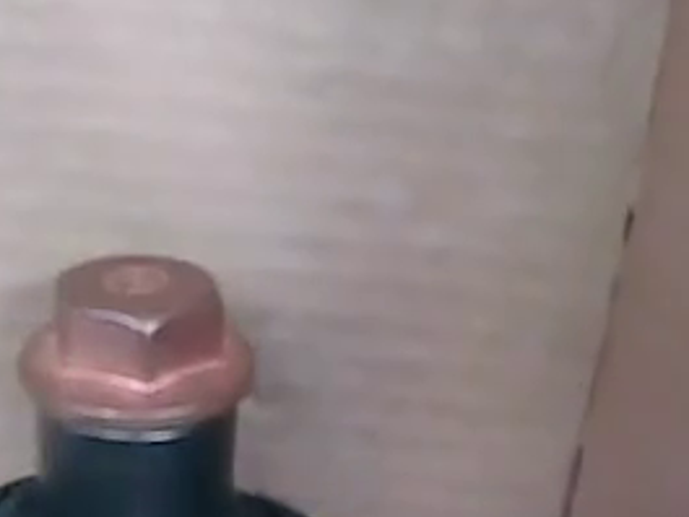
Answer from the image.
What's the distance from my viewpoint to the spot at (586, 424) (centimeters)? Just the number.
13.4
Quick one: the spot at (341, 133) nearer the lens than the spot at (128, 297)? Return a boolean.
false
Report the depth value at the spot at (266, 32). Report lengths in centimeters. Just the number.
12.2
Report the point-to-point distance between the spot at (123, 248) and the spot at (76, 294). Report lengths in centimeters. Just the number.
2.2
